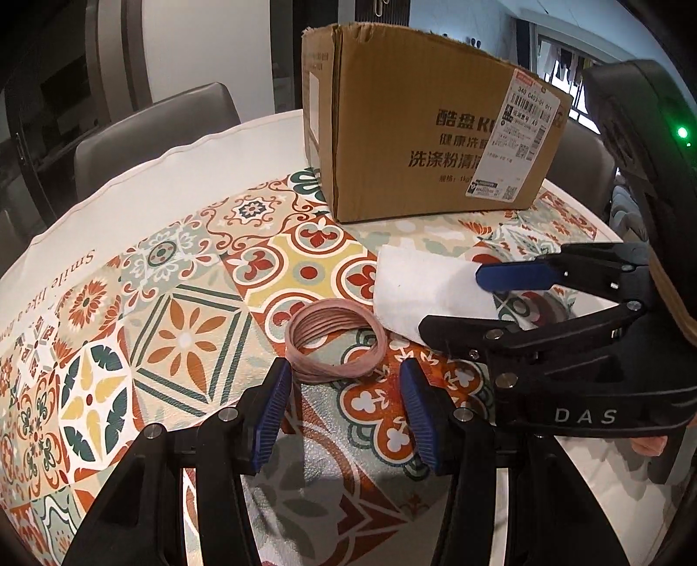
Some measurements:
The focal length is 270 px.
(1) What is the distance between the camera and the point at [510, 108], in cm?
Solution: 13.6 cm.
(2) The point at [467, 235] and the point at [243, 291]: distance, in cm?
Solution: 17.7 cm.
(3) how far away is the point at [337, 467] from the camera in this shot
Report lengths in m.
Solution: 0.101 m.
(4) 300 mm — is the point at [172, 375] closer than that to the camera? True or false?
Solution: True.
